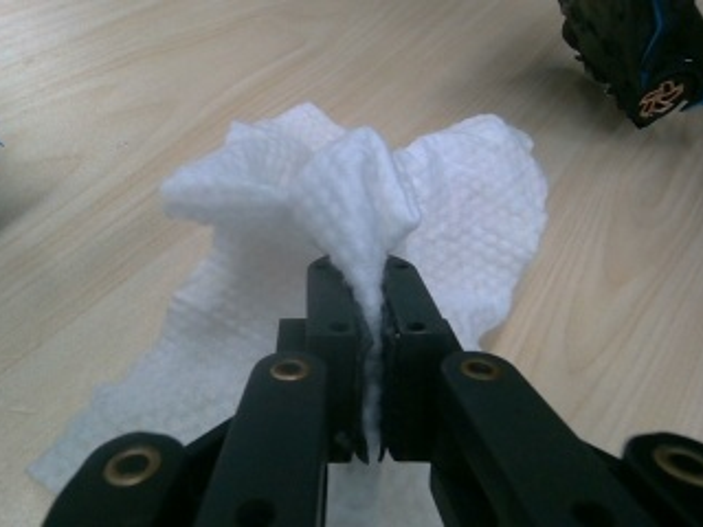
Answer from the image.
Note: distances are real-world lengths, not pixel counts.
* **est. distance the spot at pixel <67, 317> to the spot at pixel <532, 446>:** 0.122 m
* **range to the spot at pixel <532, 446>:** 0.055 m
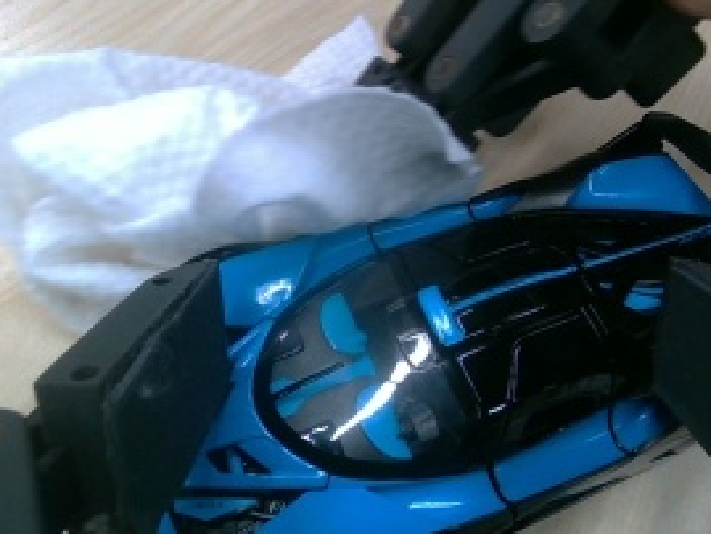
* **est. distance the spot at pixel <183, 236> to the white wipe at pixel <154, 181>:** 0.011 m
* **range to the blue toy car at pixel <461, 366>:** 0.095 m
